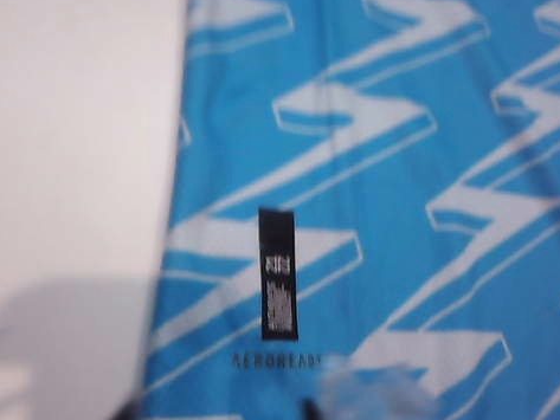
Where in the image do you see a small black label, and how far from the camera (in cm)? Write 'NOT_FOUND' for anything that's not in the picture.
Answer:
column 278, row 273, 21.6 centimetres
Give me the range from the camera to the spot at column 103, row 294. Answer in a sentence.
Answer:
The spot at column 103, row 294 has a depth from the camera of 18.8 centimetres.
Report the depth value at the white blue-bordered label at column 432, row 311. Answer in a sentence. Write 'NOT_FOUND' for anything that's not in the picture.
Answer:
NOT_FOUND
